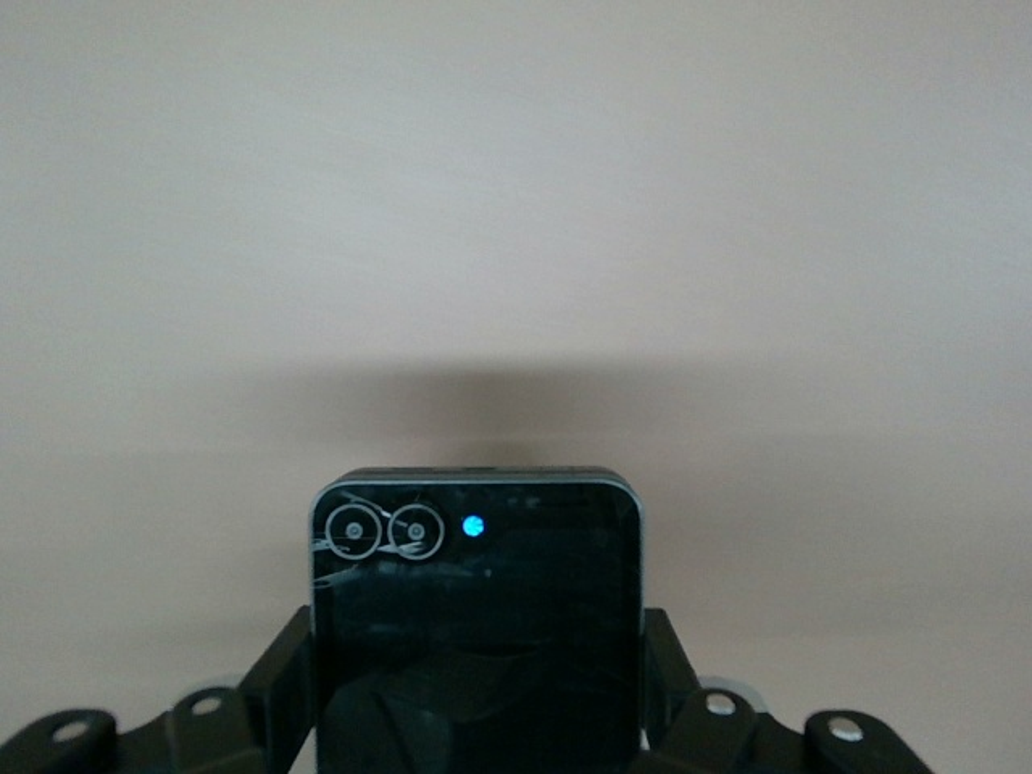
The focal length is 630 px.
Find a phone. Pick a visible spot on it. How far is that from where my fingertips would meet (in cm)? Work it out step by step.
Where the fingertips would meet: pixel (481, 630), depth: about 16.4 cm
Phone: pixel (478, 589), depth: about 13.2 cm
Ahead = object depth - fingertip depth = 13.2 - 16.4 = -3.2 cm
Right of the fingertips: about 0.1 cm
Down from the fingertips: about -2.1 cm
Total distance = sqrt(ahead^2 + right^2 + down^2) = sqrt((-3.2)^2 + 0.1^2 + (-2.1)^2) = 3.8 cm
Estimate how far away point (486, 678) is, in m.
0.131
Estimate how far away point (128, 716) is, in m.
0.240
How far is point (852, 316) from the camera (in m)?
0.229
